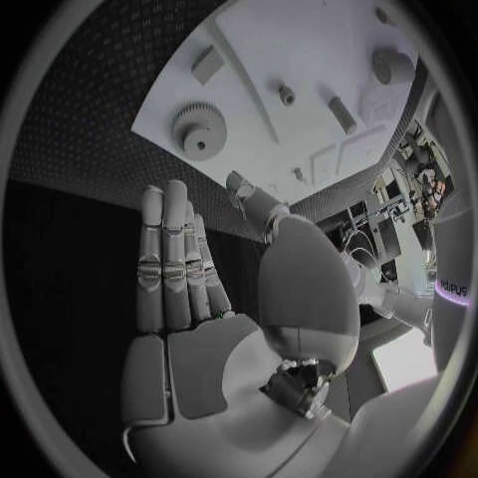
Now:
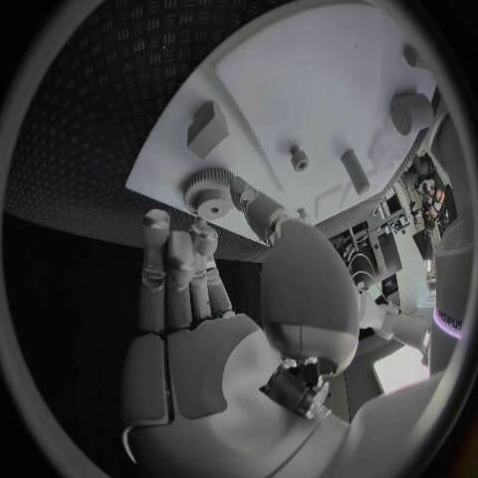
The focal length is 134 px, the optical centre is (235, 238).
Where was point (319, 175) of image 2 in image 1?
[310, 125]
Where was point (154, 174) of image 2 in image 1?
[158, 116]
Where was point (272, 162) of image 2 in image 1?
[264, 102]
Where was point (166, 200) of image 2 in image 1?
[167, 147]
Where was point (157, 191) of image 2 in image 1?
[159, 136]
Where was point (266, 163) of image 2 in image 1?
[259, 109]
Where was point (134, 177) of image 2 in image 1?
[139, 120]
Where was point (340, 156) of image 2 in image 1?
[327, 102]
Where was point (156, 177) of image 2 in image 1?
[159, 119]
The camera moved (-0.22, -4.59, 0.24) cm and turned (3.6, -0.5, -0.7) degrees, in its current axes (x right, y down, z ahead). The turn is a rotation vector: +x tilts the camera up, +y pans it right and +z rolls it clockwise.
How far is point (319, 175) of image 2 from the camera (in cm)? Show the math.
In image 1: (310, 125)
Lens distortion: too large to triangulate
Depth ≈ 13.8 cm
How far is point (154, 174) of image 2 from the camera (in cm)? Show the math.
In image 1: (158, 116)
Lens distortion: too large to triangulate
Depth ≈ 10.4 cm
